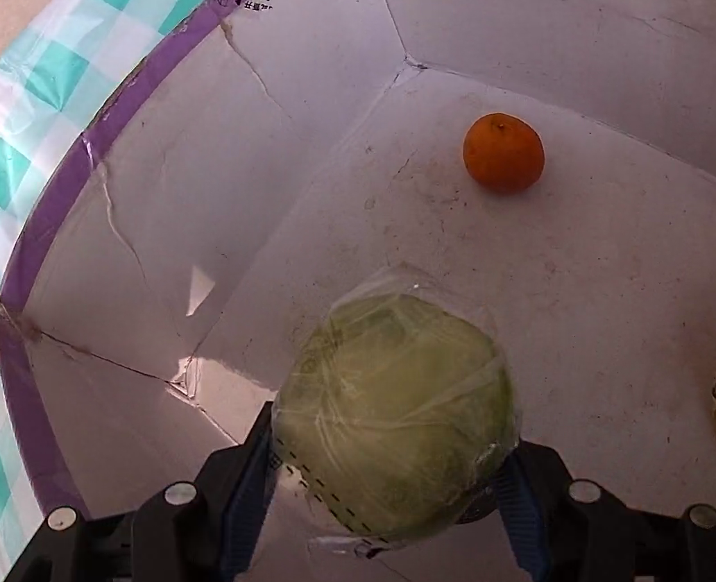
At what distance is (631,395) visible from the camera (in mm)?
142

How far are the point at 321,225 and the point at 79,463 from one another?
0.526 ft

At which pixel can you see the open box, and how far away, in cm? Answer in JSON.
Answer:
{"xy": [40, 293], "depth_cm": 13.3}

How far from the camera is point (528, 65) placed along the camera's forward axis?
0.625ft

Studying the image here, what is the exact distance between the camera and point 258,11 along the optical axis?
0.166 m

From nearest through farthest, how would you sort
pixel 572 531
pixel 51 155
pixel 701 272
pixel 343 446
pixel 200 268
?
1. pixel 572 531
2. pixel 343 446
3. pixel 701 272
4. pixel 200 268
5. pixel 51 155

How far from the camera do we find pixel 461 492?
0.082 metres

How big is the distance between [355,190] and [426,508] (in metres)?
0.172

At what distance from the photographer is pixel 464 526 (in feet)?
0.476

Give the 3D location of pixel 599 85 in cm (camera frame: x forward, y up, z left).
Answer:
(17.0, 10.4, -11.8)

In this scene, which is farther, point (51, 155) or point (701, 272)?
point (51, 155)

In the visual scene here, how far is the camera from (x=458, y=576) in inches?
5.42

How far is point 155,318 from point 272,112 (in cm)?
11.6

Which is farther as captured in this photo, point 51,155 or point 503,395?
point 51,155

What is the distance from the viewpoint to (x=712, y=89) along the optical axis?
122mm

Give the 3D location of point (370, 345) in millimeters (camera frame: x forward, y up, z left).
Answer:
(100, -13, -3)

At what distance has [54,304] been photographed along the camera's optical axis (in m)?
0.139

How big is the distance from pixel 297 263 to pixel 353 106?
98 millimetres
